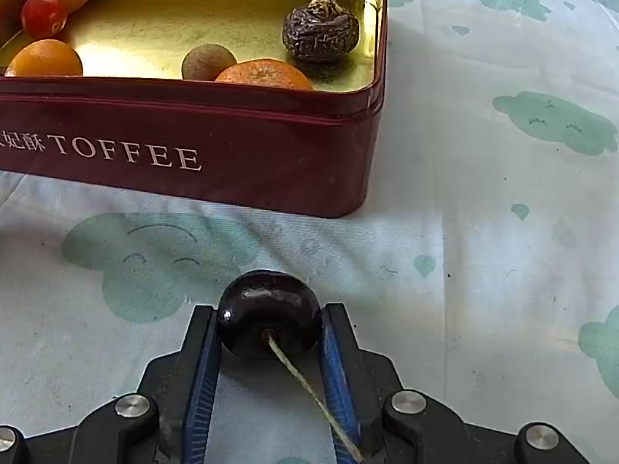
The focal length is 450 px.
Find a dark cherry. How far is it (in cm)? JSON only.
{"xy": [268, 309], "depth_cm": 11.1}
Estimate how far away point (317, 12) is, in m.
0.201
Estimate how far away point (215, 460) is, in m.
0.105
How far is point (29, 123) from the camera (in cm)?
14.8
